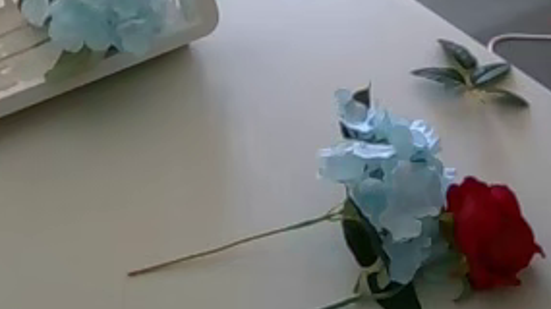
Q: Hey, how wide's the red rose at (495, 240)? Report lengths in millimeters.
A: I'd say 54 millimeters.
